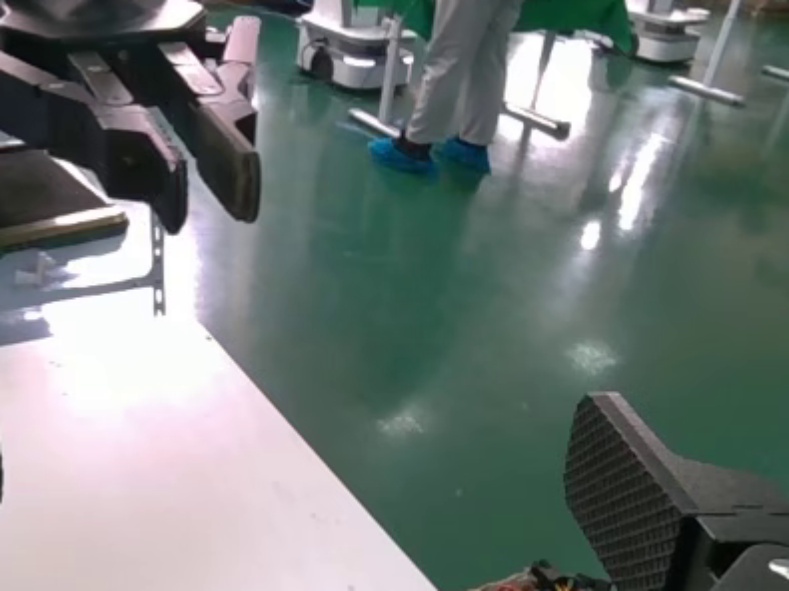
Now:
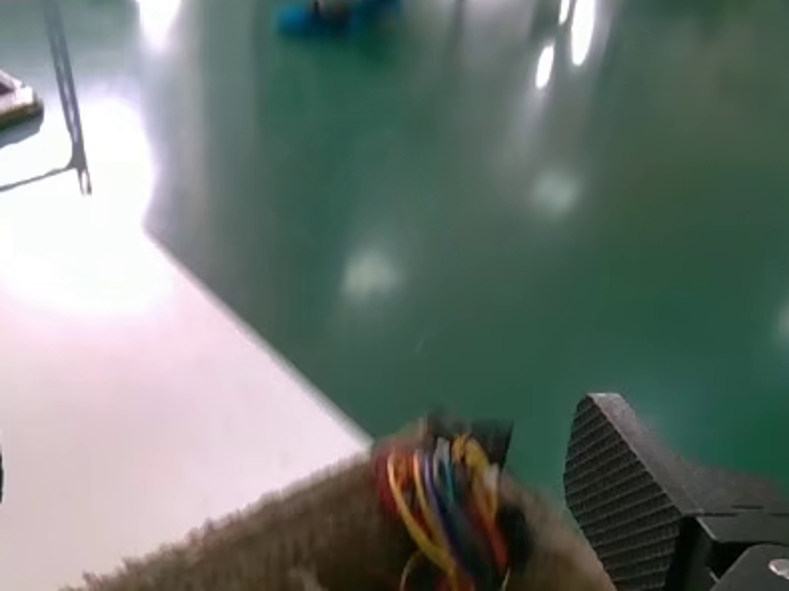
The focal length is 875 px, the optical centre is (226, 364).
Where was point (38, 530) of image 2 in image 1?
out of view
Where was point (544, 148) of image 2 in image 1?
[586, 313]
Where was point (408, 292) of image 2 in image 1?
[449, 438]
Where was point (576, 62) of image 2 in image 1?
[621, 236]
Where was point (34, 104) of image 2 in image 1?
[121, 218]
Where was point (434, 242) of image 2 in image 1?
[478, 391]
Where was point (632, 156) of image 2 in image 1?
[675, 332]
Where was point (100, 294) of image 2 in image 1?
[187, 407]
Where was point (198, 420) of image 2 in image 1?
[273, 537]
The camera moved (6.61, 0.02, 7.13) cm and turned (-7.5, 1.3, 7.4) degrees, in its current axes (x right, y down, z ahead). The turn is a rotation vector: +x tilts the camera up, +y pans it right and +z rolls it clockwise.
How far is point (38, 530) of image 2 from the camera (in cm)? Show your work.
Same point in image 1: out of view, so can't triangulate
Depth by eye: about 71.0 cm
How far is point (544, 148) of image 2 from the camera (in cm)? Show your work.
Same point in image 1: (586, 313)
Lens distortion: small
Corrected for the turn = (586, 313) rotated by (7.5, -1.3, -7.4) degrees = (553, 152)
Disparity in x = 553 - 544 = 9 px, too small to triangulate
Depth by eye: about 253.7 cm
